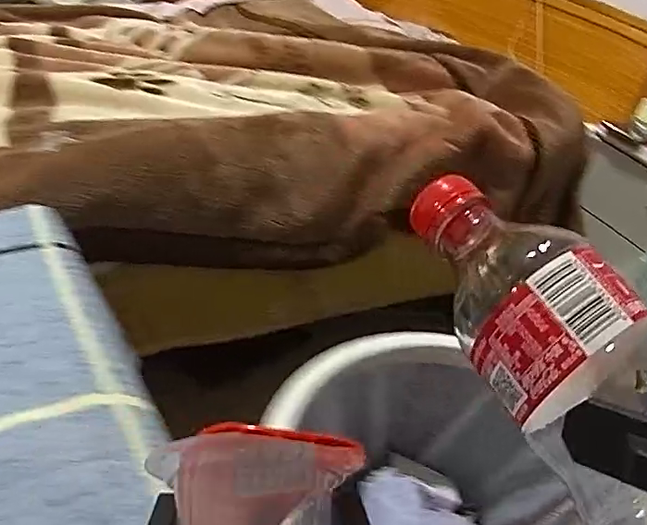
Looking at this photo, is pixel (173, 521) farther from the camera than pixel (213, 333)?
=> No
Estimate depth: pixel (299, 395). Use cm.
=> 27.6 cm
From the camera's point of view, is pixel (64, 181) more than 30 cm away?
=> Yes
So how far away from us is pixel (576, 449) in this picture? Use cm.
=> 13.5 cm
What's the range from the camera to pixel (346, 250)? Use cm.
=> 73.3 cm
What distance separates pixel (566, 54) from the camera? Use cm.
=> 128.8 cm
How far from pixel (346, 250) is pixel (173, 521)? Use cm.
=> 64.2 cm
